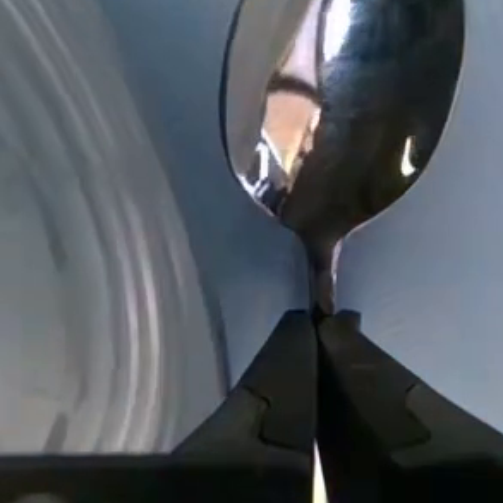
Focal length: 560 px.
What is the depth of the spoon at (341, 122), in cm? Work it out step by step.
Physical size ~ 3.8 cm
Endpoints: (222, 122), (445, 122)
Apparent size = 445 - 222 = 223 px
Distance = focal length * physical size / apparent size = 560 * 3.8 / 223 = 9.5 cm
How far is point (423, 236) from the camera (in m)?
0.10
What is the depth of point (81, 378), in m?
0.12
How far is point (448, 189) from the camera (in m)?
0.10
